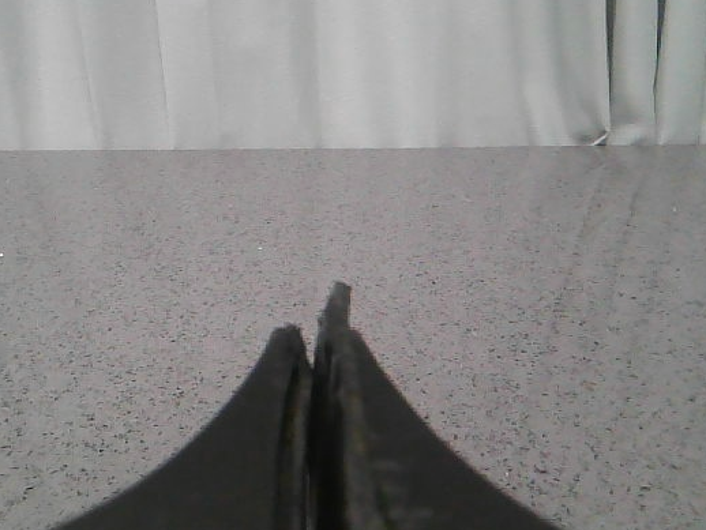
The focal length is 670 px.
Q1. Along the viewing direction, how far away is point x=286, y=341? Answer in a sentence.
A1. Point x=286, y=341 appears at a camera distance of 11.5cm.

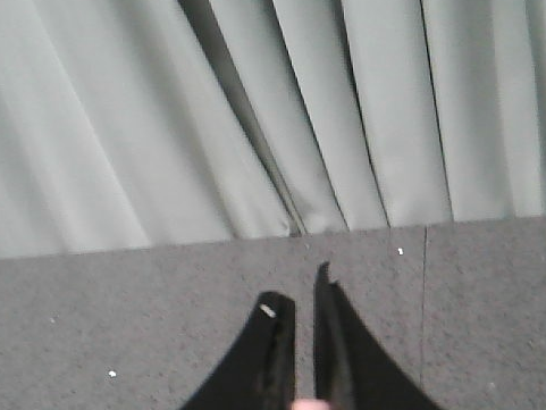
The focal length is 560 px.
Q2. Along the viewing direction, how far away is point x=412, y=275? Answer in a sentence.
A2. Point x=412, y=275 appears at a camera distance of 54.7cm.

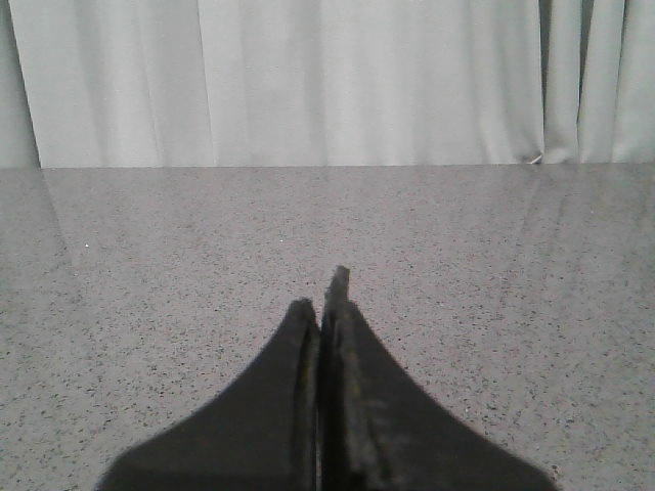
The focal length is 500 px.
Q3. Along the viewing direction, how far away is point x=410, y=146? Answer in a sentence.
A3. Point x=410, y=146 appears at a camera distance of 80.9cm.

